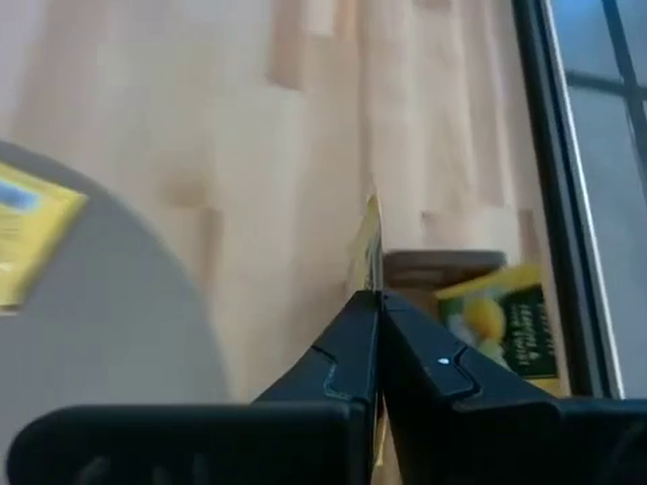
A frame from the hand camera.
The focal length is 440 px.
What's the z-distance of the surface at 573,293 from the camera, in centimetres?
About 28.5 cm.

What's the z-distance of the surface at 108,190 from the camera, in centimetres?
About 26.4 cm.

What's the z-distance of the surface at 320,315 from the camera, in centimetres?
About 26.3 cm.

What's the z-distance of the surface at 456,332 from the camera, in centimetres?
About 23.8 cm.

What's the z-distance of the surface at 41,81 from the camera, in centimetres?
About 27.9 cm.

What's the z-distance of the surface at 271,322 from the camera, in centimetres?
About 25.7 cm.

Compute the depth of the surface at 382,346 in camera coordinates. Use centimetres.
About 8.8 cm.

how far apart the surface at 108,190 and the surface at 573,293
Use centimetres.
About 30.2 cm.

